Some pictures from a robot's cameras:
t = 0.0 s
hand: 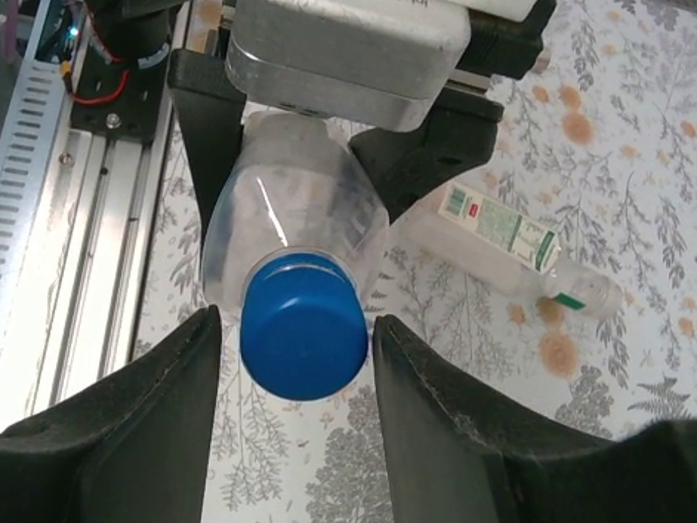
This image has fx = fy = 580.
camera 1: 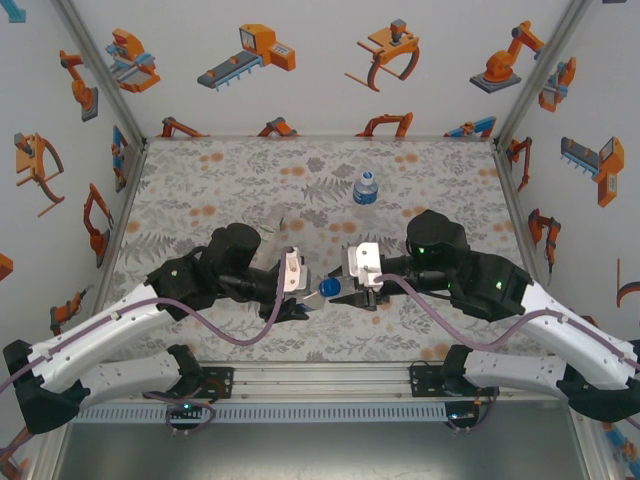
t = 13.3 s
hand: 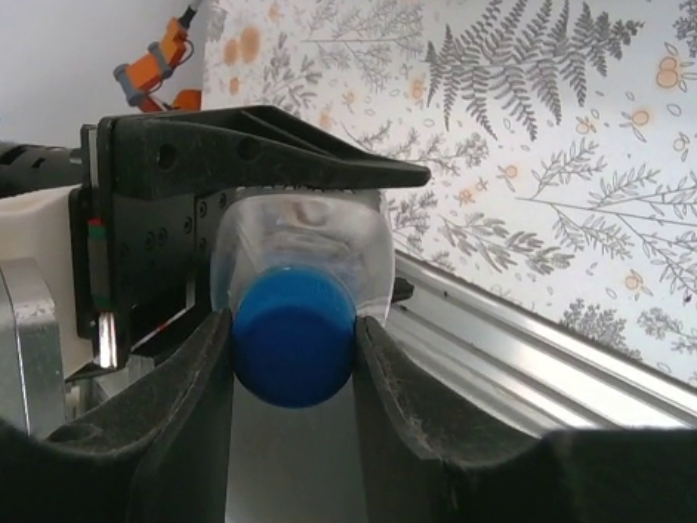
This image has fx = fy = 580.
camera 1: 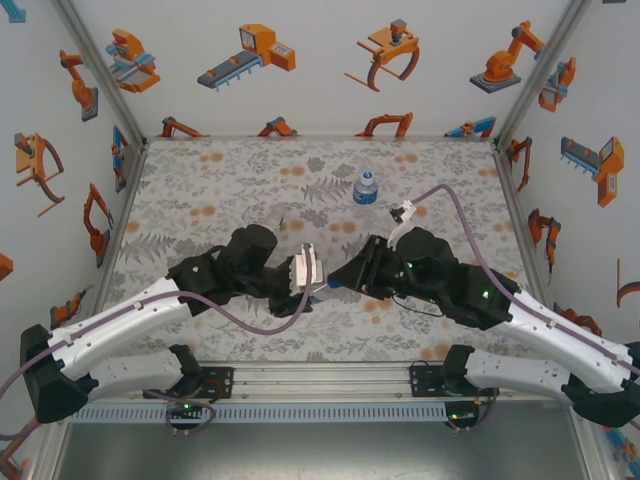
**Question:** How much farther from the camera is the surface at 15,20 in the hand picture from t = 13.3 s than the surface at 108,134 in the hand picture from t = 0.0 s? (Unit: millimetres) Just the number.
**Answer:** 136

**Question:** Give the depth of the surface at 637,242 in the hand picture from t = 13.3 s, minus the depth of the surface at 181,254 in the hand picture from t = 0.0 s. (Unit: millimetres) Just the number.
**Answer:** -115

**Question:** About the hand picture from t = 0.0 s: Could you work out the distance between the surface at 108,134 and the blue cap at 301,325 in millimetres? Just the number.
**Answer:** 412

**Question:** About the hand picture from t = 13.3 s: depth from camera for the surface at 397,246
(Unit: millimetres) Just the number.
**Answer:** 503

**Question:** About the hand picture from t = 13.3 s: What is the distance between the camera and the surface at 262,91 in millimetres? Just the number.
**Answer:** 624

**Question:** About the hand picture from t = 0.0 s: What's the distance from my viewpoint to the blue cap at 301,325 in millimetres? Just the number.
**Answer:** 133

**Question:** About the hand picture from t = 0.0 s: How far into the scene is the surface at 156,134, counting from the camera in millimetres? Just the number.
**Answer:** 498

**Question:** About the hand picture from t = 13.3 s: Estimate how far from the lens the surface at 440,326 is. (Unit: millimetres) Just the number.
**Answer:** 480

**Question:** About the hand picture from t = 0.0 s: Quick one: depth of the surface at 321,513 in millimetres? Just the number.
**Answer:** 446

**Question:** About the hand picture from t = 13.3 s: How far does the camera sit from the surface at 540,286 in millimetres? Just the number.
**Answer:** 408

